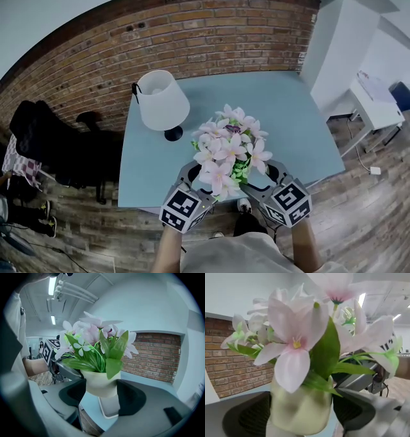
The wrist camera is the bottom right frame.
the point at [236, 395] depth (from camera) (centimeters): 48.7
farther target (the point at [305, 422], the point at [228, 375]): point at [228, 375]
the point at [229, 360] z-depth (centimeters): 47.4
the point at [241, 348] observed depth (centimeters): 9.7
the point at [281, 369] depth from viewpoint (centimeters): 7.5
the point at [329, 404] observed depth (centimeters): 9.3
